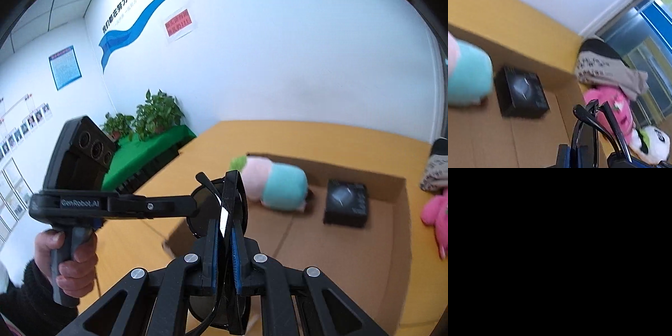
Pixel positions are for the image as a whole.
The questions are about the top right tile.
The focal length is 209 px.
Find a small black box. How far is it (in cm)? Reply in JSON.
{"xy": [523, 93], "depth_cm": 40.0}
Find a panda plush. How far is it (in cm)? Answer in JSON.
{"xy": [654, 142], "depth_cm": 70.2}
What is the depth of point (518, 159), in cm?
35.5
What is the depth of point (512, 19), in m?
0.658
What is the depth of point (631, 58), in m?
1.012
